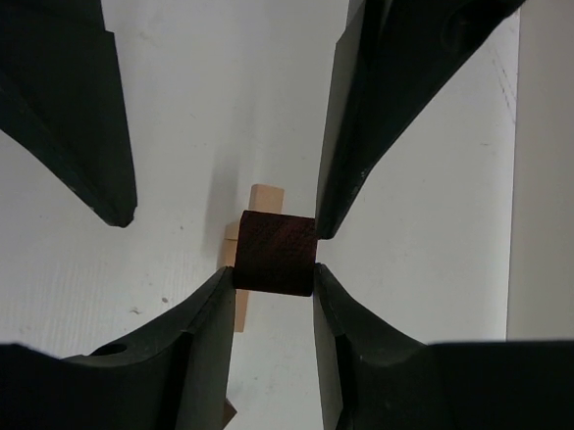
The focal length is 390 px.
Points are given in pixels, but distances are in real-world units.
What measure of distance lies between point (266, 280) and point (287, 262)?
1.0 cm

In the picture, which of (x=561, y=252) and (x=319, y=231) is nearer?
(x=319, y=231)

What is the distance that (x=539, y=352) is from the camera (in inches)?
1.29

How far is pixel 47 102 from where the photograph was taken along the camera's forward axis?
0.078 meters

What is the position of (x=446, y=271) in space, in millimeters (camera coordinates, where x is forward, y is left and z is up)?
(516, -215, -76)

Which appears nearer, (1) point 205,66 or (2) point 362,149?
(2) point 362,149

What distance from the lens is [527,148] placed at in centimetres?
56.8

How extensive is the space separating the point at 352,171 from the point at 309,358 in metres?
0.371

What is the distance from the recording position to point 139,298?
354 mm

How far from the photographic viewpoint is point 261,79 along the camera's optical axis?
0.418 meters

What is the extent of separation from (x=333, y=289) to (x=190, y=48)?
0.349 metres

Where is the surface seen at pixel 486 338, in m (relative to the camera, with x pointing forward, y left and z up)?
(0.540, -0.283, -0.175)

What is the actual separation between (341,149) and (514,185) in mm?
592

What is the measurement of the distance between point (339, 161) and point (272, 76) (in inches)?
14.19

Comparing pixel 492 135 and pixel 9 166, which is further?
pixel 492 135

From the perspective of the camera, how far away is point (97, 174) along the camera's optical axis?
0.325 feet

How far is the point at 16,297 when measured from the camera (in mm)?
314

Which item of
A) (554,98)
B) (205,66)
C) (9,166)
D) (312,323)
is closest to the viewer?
(9,166)

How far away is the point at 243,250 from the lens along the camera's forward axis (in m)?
0.143

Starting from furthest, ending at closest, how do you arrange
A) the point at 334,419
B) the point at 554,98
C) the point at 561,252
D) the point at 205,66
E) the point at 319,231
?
the point at 554,98 → the point at 561,252 → the point at 205,66 → the point at 319,231 → the point at 334,419

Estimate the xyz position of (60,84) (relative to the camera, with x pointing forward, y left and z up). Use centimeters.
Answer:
(8.1, 4.8, 2.7)

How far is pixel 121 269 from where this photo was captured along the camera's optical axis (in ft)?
1.144

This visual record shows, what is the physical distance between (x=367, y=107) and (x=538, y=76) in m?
0.633
